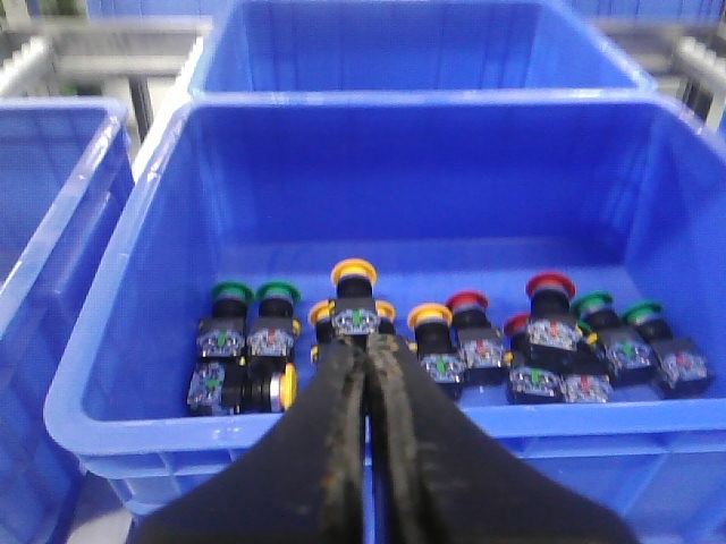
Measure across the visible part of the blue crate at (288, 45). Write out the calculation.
Actual span ≈ 43.1 cm
Edge pixels: (205, 47), (612, 43)
Span in pixels = sqrt((612 - 205)^2 + (47 - 43)^2) = 407 px
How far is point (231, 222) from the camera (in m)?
0.547
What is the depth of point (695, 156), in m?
0.442
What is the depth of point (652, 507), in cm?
31.5
